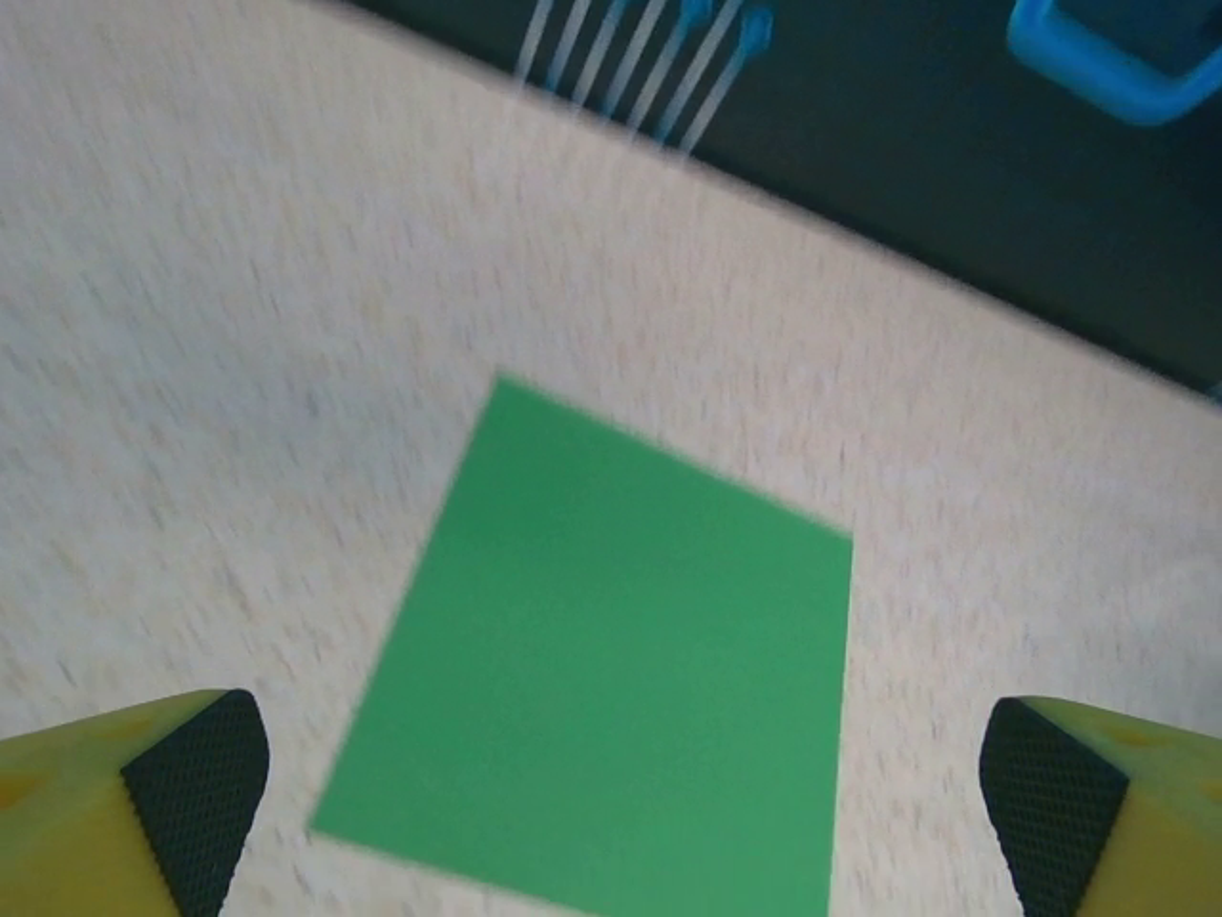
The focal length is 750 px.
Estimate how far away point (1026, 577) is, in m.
0.423
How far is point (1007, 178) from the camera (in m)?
0.475
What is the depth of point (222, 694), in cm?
8.6
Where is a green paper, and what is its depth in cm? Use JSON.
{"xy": [596, 730], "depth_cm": 28.5}
